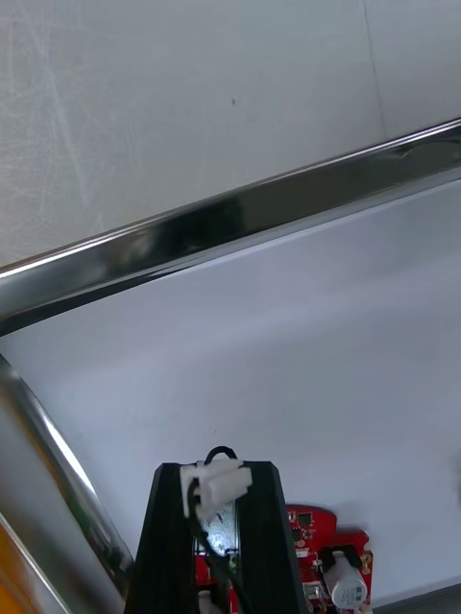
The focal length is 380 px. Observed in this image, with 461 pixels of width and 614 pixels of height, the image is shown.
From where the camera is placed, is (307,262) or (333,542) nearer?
(307,262)

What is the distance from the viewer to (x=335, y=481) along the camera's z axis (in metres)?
0.166

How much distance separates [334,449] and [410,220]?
9.8 centimetres

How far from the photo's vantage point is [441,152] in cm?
9.6

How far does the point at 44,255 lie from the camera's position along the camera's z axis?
96 mm

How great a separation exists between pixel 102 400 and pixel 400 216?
0.126 meters

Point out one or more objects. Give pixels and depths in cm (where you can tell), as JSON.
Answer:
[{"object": "round red circuit board", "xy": [321, 556], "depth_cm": 17.1}, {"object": "white plug", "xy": [224, 482]}]

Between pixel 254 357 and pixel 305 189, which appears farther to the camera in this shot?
pixel 254 357

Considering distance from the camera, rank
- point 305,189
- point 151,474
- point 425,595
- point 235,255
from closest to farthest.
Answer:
point 305,189 → point 235,255 → point 151,474 → point 425,595

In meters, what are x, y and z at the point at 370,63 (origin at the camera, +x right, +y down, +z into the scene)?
(0.046, -0.072, 0.115)

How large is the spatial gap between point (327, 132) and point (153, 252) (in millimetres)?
70

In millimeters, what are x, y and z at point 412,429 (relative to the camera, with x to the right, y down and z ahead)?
(82, 56, 160)

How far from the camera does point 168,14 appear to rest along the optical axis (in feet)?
0.351

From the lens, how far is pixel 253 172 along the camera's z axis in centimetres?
12.3

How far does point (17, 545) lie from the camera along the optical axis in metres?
0.130

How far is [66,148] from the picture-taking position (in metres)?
0.116

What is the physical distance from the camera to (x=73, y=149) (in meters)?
0.116

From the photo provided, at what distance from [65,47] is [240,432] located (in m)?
0.145
